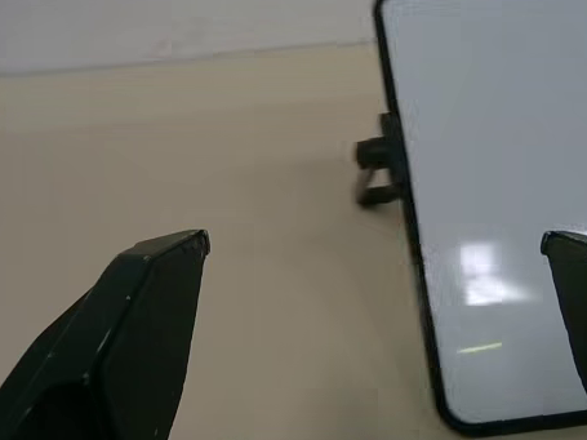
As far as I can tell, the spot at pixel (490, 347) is 18.9 centimetres from the camera.
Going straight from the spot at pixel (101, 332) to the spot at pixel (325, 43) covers 34.0 centimetres.
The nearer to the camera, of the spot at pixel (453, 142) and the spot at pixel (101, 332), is the spot at pixel (101, 332).
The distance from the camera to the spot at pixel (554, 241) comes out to 10.0 centimetres.
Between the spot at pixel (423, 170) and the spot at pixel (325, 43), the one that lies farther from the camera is the spot at pixel (325, 43).
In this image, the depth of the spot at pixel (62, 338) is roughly 6.6 centimetres.
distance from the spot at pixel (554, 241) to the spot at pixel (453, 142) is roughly 12.1 centimetres
